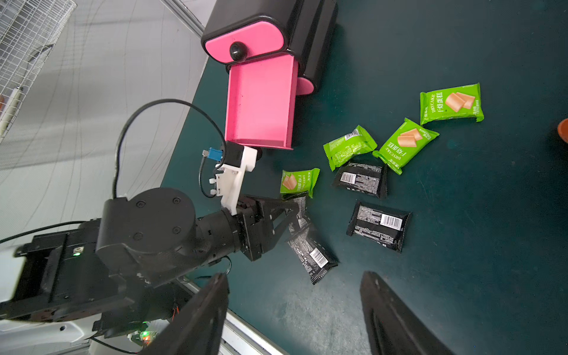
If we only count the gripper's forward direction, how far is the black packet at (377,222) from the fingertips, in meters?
~0.174 m
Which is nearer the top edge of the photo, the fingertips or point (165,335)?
the fingertips
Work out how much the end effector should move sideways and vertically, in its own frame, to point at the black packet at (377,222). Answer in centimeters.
12.9 cm to the right, 10.5 cm down
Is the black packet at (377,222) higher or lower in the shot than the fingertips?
higher
